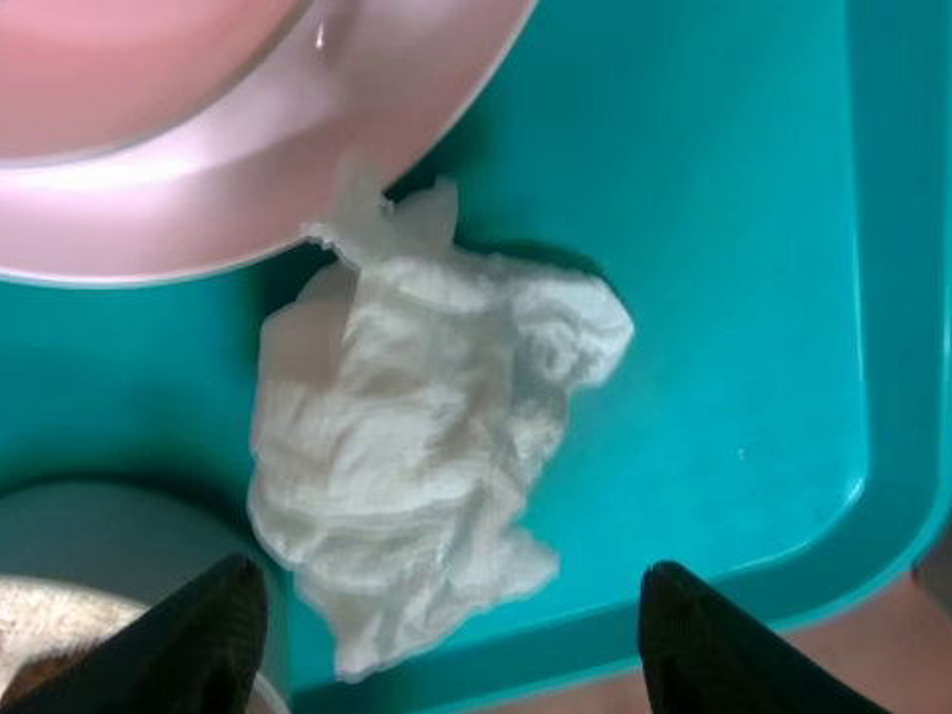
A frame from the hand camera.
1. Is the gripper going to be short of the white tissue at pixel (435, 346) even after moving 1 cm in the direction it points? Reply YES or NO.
YES
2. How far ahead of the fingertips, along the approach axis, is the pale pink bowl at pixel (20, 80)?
About 5.4 cm.
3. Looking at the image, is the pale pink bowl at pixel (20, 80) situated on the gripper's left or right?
I'd say left.
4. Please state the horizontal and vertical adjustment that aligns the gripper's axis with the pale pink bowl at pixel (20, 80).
Shift 7.7 cm left and 6.7 cm up.
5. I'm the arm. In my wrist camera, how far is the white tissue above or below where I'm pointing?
Move 2.6 cm up.
